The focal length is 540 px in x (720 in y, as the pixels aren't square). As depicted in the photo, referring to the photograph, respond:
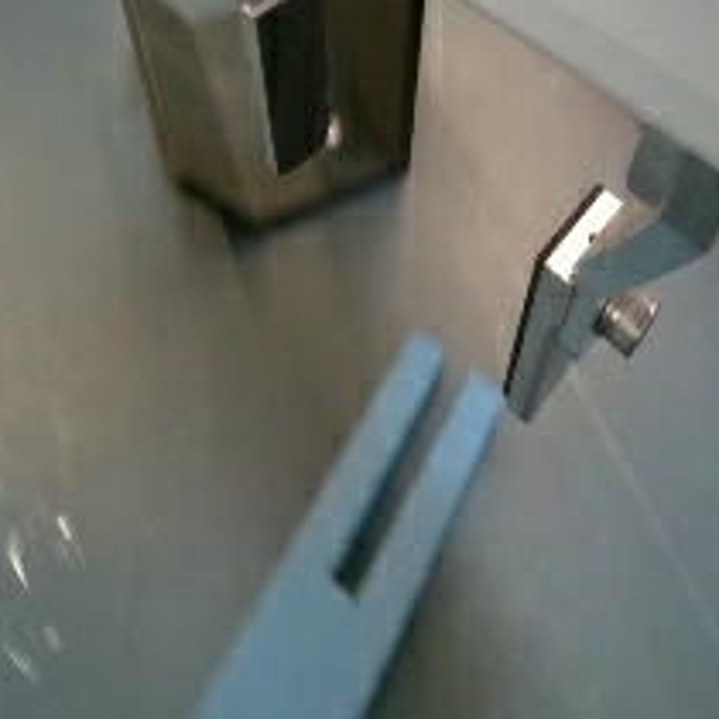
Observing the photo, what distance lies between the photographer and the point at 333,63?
0.914 ft

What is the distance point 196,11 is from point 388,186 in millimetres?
149

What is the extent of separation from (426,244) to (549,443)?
0.085 meters

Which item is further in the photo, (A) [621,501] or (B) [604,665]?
(A) [621,501]

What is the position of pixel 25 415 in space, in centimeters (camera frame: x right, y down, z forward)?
(-12.6, 1.6, 20.5)

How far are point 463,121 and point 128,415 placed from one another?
7.53 inches

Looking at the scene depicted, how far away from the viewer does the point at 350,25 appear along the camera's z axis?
259 mm

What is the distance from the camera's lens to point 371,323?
0.732 ft

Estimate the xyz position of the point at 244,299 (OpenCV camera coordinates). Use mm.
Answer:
(-48, -19, 227)

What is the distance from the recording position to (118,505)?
19.1 cm

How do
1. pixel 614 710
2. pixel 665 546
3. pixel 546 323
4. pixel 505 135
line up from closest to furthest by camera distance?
pixel 546 323
pixel 614 710
pixel 665 546
pixel 505 135

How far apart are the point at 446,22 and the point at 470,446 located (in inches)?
8.30

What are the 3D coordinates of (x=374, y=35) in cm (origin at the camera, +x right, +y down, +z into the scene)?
(0.7, -10.8, 23.6)

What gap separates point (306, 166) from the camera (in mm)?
249

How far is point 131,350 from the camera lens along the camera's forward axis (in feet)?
0.710

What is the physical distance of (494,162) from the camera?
0.861ft

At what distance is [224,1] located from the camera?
0.311m

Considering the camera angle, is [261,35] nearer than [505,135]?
Yes

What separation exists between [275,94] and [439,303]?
102 mm

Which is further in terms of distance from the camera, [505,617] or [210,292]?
[210,292]

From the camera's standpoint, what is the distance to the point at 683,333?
0.732 ft

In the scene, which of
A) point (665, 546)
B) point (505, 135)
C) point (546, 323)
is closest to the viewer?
point (546, 323)

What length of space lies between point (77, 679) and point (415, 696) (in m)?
0.106
